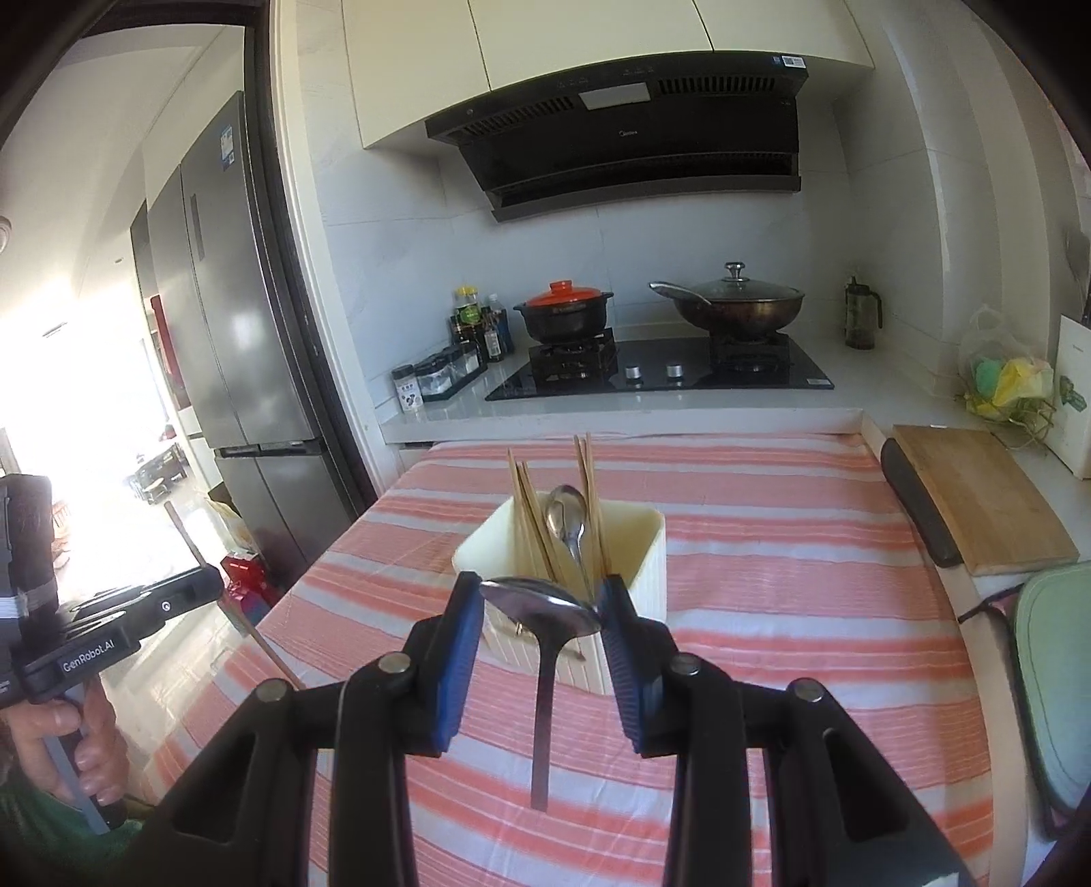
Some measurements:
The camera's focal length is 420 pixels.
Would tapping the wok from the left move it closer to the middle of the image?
no
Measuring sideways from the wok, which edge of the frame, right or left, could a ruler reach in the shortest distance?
right
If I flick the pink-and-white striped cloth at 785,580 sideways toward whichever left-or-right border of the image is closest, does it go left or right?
right
